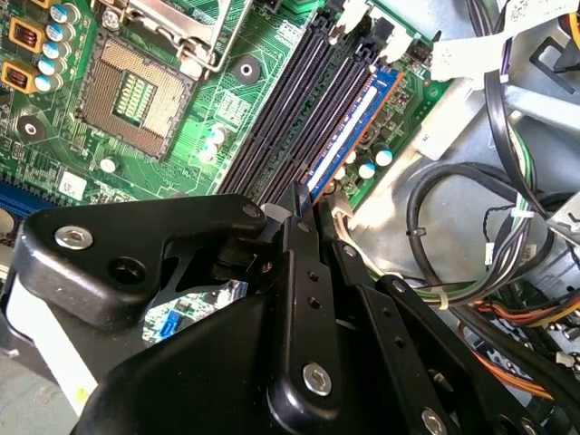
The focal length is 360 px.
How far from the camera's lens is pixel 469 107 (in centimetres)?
16.8

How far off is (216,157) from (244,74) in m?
0.041

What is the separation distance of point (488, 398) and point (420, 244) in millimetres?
115

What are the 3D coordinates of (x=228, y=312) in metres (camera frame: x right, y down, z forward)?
(-0.013, 0.021, 0.078)

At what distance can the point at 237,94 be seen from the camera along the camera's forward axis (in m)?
0.160

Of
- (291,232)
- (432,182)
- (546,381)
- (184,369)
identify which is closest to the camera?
(184,369)

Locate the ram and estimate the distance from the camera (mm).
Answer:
[358,122], 149 mm

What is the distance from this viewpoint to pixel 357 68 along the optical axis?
0.493ft

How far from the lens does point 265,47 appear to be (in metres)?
0.151

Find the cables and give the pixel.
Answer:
(515,246)

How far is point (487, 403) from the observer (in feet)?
0.259

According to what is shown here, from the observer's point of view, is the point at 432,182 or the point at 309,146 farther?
the point at 432,182

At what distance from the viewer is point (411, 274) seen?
224mm

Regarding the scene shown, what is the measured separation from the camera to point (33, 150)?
0.173 meters

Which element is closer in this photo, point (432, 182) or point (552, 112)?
point (552, 112)

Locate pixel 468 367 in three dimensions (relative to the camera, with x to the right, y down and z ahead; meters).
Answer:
(0.045, 0.038, 0.089)

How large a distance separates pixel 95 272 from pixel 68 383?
20mm

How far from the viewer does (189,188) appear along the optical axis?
18.3 cm

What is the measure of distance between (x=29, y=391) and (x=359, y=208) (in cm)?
20.8
